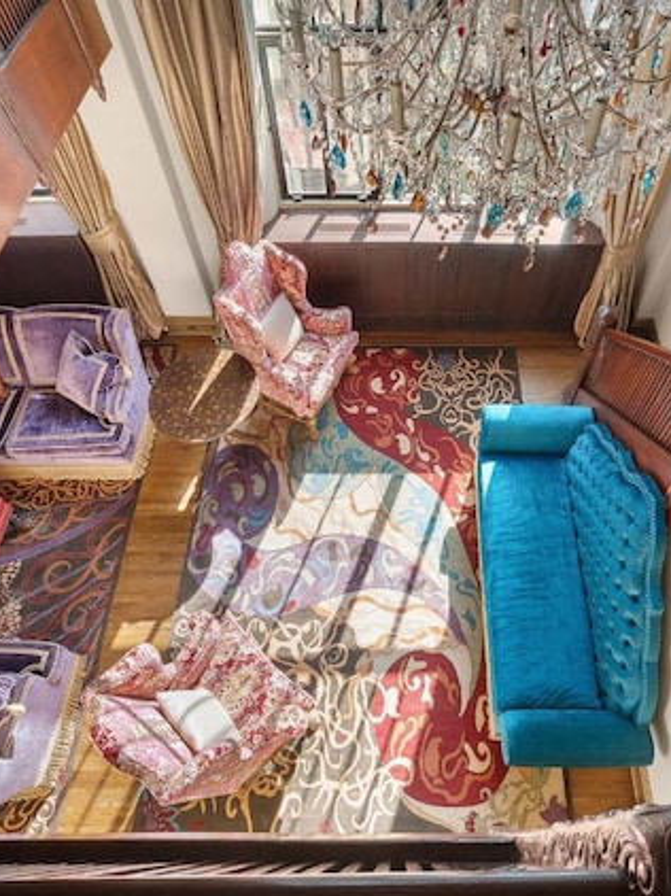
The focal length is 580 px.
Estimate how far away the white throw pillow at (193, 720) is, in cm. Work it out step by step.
Endpoints: (156, 695), (240, 740)
True size ≈ 39.4 cm
Apparent size = √((240 - 156)² + (740 - 695)²) = 95 px
Depth = focal length · true size / apparent size = 580 · 39.4 / 95 = 240.5 cm
